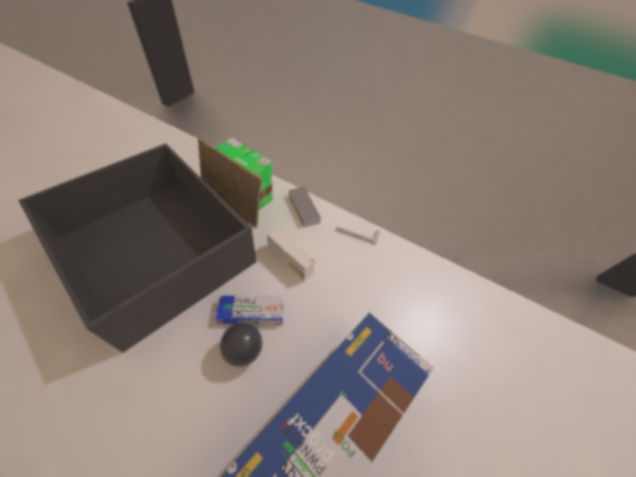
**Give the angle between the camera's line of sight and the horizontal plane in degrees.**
53°.

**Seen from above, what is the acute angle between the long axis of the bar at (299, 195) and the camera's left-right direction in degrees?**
68°.

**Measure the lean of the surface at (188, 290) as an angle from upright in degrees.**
0°.

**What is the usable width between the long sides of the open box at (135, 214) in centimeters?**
15.0 centimetres.

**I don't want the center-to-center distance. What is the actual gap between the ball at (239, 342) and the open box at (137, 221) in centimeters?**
5.5 centimetres.

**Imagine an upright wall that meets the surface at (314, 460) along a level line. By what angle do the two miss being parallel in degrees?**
90°.

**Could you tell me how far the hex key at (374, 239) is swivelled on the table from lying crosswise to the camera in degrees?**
21°.

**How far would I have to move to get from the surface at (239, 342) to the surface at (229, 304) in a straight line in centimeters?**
5.6 centimetres.

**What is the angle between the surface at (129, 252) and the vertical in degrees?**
90°.

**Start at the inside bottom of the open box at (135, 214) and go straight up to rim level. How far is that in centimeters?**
6.2 centimetres.

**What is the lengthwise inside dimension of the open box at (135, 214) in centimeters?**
17.2 centimetres.

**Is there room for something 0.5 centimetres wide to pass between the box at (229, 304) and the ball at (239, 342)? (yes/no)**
Yes.

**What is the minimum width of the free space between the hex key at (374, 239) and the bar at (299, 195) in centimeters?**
2.3 centimetres.

